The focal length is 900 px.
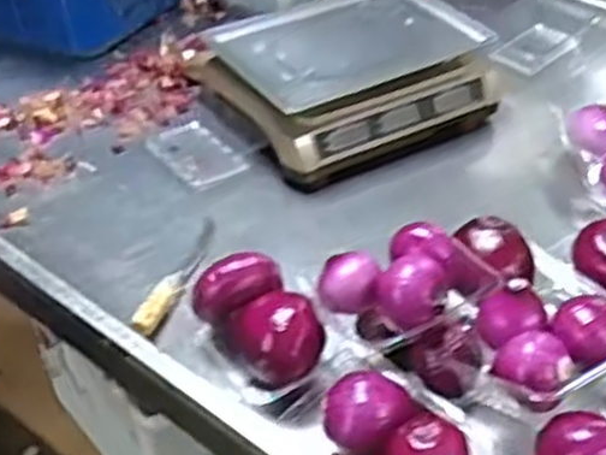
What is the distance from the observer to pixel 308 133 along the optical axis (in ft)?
3.225

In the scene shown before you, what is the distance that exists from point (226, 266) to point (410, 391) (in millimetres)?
196

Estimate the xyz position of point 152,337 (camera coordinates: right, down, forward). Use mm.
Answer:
(-139, 102, 833)

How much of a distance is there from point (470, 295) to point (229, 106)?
1.400ft

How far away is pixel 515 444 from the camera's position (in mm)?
731

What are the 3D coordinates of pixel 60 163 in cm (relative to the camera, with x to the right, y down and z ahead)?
(-27.7, -7.3, 104.8)

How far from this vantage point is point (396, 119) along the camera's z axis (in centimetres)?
100.5

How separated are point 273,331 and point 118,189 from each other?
12.96 inches

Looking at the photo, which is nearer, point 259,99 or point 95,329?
point 95,329

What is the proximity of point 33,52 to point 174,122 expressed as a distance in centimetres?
26.5

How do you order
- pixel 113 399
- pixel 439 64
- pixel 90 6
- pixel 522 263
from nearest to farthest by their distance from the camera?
pixel 522 263 → pixel 113 399 → pixel 439 64 → pixel 90 6

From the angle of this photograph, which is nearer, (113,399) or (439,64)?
(113,399)

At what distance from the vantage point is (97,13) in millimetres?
1185

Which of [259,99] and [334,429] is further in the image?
[259,99]

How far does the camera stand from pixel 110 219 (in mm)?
967

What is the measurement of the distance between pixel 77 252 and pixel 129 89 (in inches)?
11.68

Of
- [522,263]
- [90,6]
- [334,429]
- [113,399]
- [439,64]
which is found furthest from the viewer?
[90,6]

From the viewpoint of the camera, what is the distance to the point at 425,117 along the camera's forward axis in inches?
40.12

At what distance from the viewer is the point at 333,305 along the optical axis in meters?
0.756

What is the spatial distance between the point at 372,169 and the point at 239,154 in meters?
0.156

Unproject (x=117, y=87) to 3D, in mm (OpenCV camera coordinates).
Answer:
(-232, -174, 1145)

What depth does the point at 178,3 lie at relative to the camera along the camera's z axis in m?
1.305

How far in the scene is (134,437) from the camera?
942 mm
